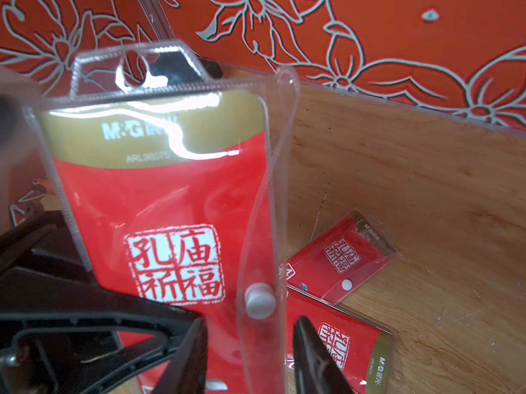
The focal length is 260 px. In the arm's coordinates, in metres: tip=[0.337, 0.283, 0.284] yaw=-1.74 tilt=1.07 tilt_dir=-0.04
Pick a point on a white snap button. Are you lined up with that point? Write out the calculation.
White snap button: pixel (260, 299)
Where the gripper would land if it went straight down: (263, 337)
Error right in the image ~ 0.002 m
Error up in the image ~ 0.012 m
Image right, in the arm's axes = (cos(yaw), sin(yaw)) = (cos(-1.74), sin(-1.74)) = (-0.168, -0.986)
Image up, in the arm's axes = (-sin(yaw), cos(yaw)) = (0.986, -0.168)
Move = error right * image right + error up * image up = 0.002 * (-0.168, -0.986) + 0.012 * (0.986, -0.168) = (0.011, -0.004) m
Goal = tip + move = (0.337, 0.283) + (0.011, -0.004) = (0.348, 0.279) m
Length of the move = sqrt(0.011**2 + (-0.004)**2) = 0.012 m
Lined up (within 0.02 m)? 0.012 < 0.02, so yes
